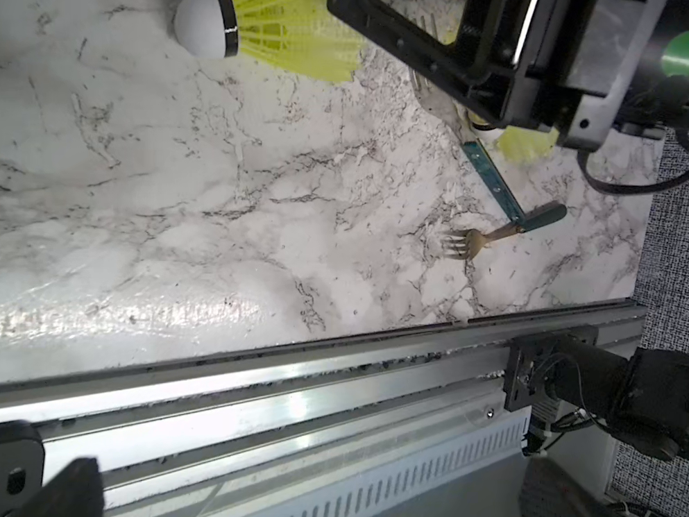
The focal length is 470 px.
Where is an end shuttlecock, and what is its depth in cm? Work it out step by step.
Position in the image: (203, 16)
Edge pixels: (173, 25), (236, 22)
Apparent span = √((236 - 173)² + (25 - 22)²) = 63 px
True span ≈ 2.8 cm
Depth = focal length × true span / apparent span = 470 × 2.8 / 63 = 20.9 cm
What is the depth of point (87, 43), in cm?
18.9
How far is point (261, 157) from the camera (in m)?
0.25
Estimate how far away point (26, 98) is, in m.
0.18
